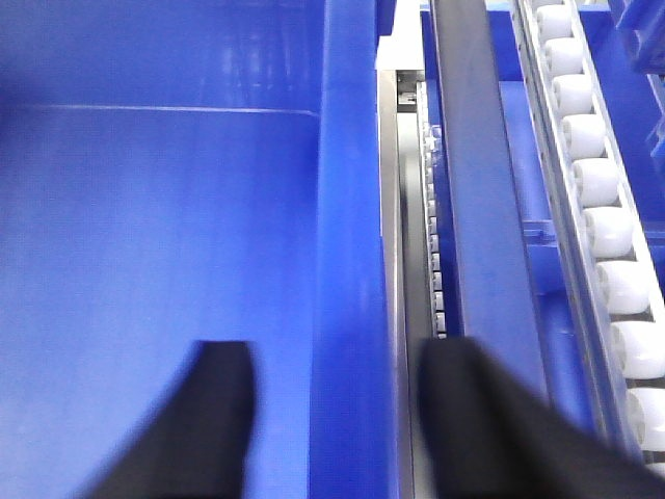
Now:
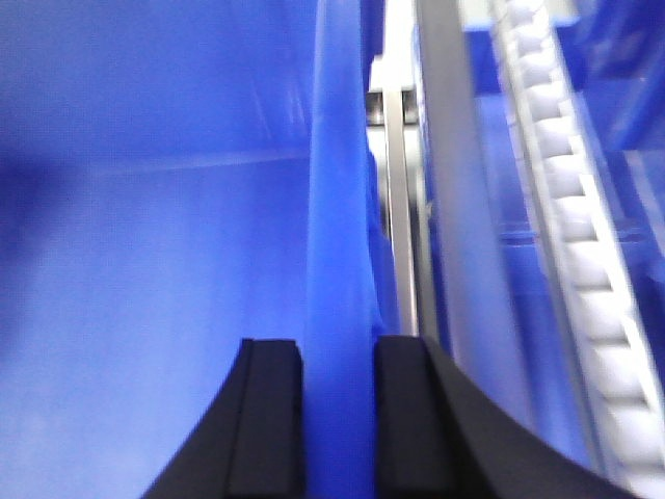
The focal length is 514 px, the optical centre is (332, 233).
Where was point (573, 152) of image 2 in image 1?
[608, 155]
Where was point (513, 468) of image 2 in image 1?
on the gripper
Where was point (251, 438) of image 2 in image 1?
on the gripper
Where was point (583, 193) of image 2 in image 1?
[621, 206]
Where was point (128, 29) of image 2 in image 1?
out of view
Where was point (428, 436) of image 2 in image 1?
on the gripper
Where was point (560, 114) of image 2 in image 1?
[592, 110]
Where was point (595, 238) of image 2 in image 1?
[636, 261]
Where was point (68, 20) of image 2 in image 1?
out of view
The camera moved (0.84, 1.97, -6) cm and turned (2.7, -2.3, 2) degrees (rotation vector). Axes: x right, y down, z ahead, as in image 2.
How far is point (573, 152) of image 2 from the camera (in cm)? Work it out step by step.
In image 1: (608, 155)
Lens distortion: small
Corrected for the turn = (608, 155) rotated by (-2.7, 2.3, -2) degrees = (631, 168)
Parallax in x = 631 - 573 = 58 px
Pixels from centre = 631 - 332 = 299 px
Depth = (focal length · move right - pixels from centre · move ahead) / parallax = (514 · 0.84 - 299 · (-6)) / 58 = (431.76 - (-1794)) / 58 = 2225.76 / 58 = 38.4 cm
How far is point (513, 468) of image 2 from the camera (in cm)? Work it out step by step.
In image 1: it moves with the camera, so can't triangulate
Depth ≈ 6.7 cm
